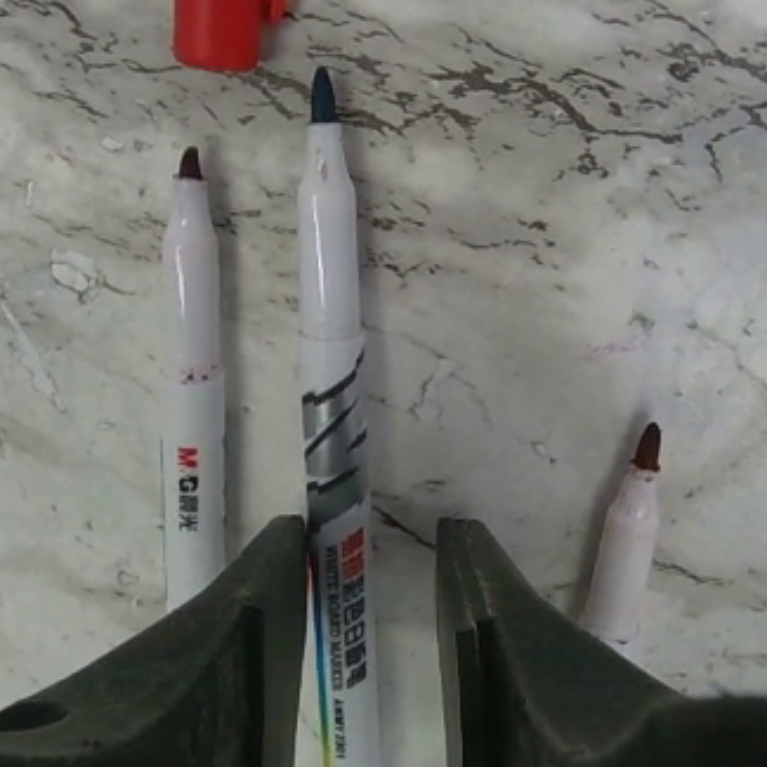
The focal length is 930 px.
> If only the right half of the picture were kept, would the brown-tipped pen at pixel [624, 534] be cropped out?
no
> Tap the red-tipped pen at pixel [194, 404] on its left side, camera view. Does the red-tipped pen at pixel [194, 404] end up closer or farther, relative to the brown-tipped pen at pixel [624, 534]?
closer
> Suppose a gust pushed the red-tipped pen at pixel [194, 404] leftward in the camera's view. Would that bring it nearer to the blue-tipped pen at pixel [333, 442] side to side?
no
